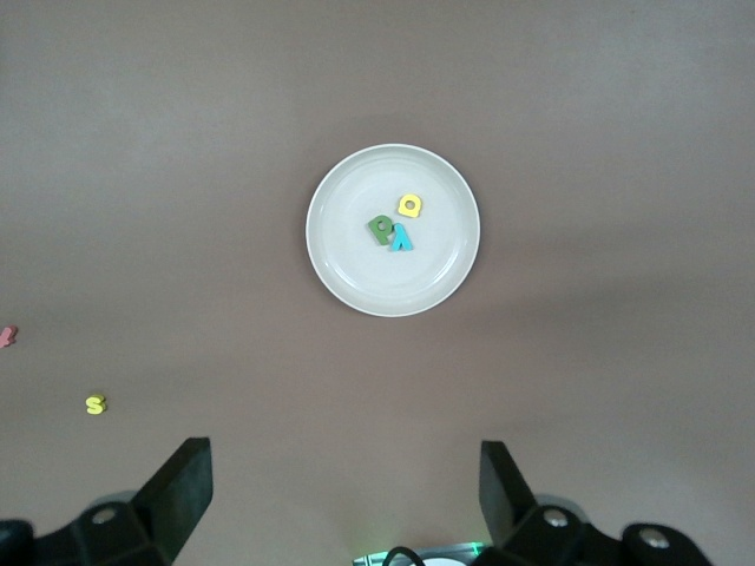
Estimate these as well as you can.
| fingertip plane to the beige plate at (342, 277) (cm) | 38.8 |
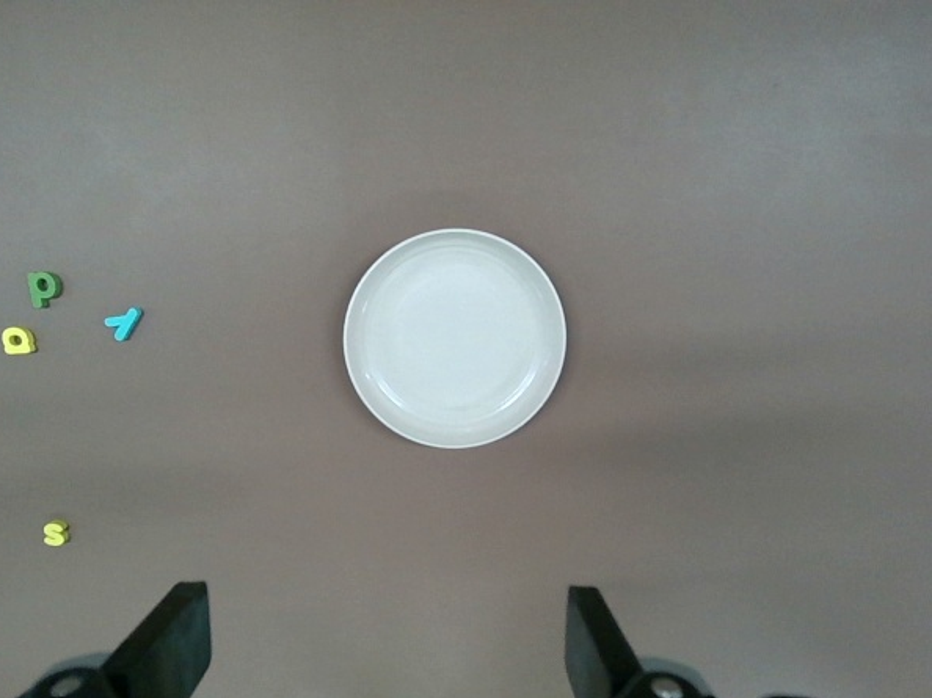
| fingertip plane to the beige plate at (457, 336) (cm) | 40.5 |
